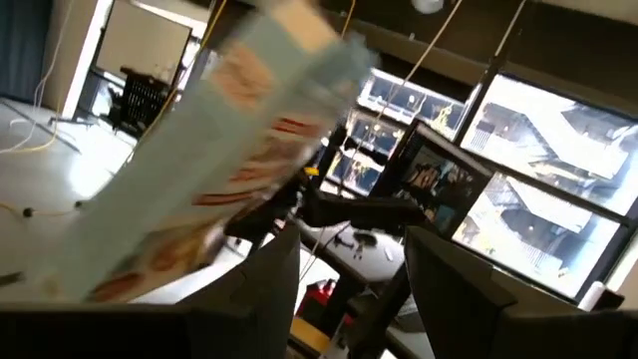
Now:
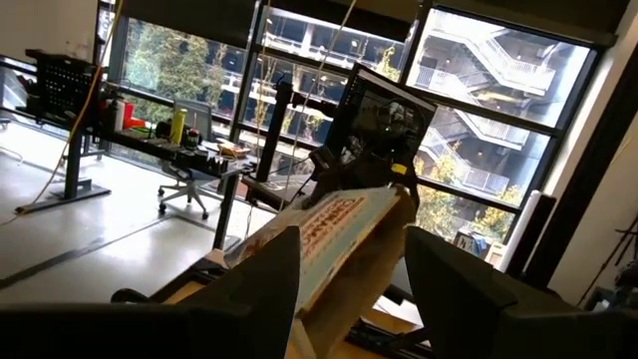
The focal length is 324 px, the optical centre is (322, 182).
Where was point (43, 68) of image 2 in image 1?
[130, 83]
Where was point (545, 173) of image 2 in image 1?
[611, 264]
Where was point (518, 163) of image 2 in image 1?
[575, 245]
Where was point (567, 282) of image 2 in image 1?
out of view
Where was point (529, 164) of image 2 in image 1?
[587, 248]
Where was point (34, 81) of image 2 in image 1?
[120, 93]
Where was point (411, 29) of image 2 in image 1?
[473, 92]
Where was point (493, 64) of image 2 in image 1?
[556, 138]
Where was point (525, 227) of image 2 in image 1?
hidden
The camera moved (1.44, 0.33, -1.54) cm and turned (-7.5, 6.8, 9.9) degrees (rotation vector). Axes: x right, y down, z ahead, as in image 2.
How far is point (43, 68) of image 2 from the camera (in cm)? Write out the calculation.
Match in image 1: (130, 83)
Lens distortion: small
Corrected for the turn = (130, 83) rotated by (7.5, -6.8, -9.9) degrees = (42, 67)
Parallax in x = 42 - 43 = -1 px, too small to triangulate
Estimated depth ~ 190.9 cm
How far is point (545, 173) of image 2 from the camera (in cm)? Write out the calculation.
Match in image 1: (611, 264)
Lens distortion: small
Corrected for the turn = (611, 264) rotated by (7.5, -6.8, -9.9) degrees = (550, 173)
Parallax in x = 550 - 545 = 5 px, too small to triangulate
Estimated depth ~ 320.5 cm
